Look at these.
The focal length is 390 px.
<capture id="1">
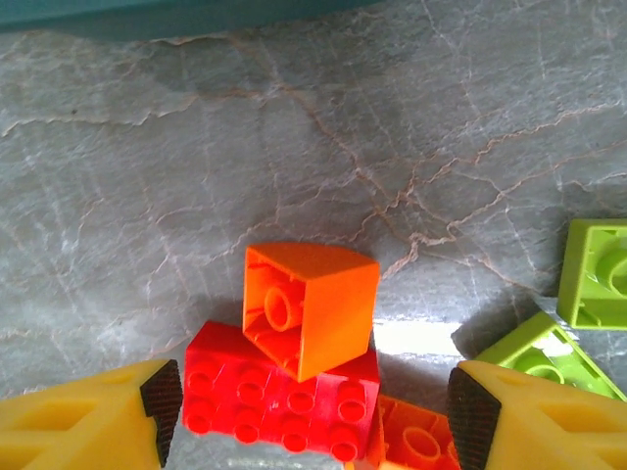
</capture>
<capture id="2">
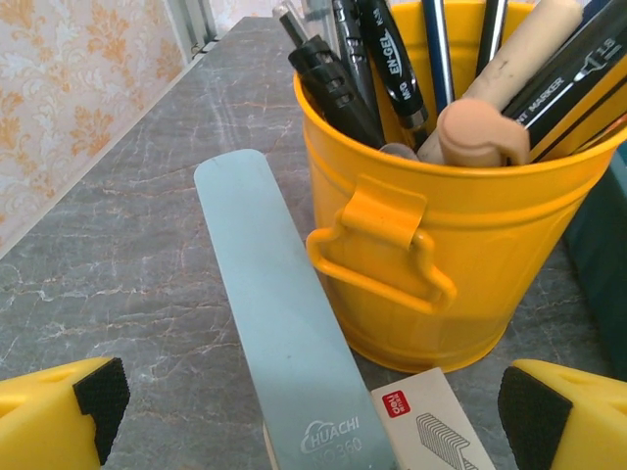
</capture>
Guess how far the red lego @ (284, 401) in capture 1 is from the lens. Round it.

Approx. 13 cm

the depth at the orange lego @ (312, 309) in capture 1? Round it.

Approx. 10 cm

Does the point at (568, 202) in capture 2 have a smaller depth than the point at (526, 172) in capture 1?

Yes

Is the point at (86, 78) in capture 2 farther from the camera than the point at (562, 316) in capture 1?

Yes

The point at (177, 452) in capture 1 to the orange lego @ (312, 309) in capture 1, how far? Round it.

Approx. 11 cm

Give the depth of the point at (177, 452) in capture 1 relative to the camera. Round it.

Approx. 16 cm

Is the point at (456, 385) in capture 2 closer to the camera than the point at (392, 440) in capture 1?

No

